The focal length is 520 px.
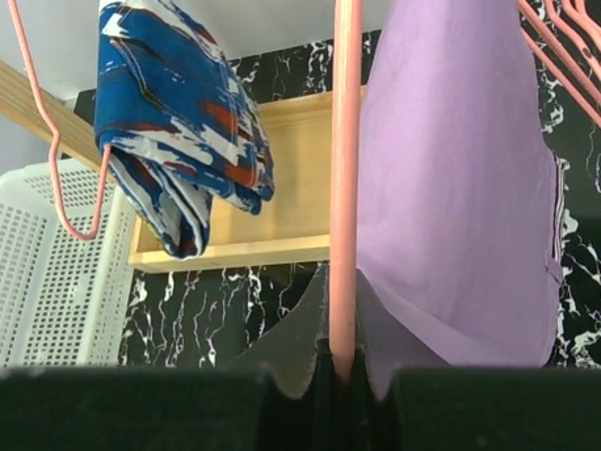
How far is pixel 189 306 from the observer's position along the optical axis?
29.90 inches

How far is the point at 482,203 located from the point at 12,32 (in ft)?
3.084

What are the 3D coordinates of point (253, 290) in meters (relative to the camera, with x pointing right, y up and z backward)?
(-0.063, -0.090, -0.726)

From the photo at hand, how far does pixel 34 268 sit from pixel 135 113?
1.818 ft

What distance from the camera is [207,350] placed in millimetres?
721

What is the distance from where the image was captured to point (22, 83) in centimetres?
59.2

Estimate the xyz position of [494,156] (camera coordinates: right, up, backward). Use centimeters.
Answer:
(7.7, 2.8, -19.9)

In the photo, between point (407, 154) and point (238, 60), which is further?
point (238, 60)

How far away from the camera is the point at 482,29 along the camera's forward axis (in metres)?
0.190

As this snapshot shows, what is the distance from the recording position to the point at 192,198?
52.1 centimetres

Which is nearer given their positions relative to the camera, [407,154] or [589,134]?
[407,154]

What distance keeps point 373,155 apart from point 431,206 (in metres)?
0.029

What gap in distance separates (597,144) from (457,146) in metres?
0.533

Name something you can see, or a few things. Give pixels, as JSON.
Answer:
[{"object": "pink hanger", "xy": [344, 89]}]

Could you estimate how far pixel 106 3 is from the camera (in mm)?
484

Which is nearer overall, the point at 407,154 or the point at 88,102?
the point at 407,154

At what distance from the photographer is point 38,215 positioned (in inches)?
35.65

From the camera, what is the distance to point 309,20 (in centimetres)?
80.6
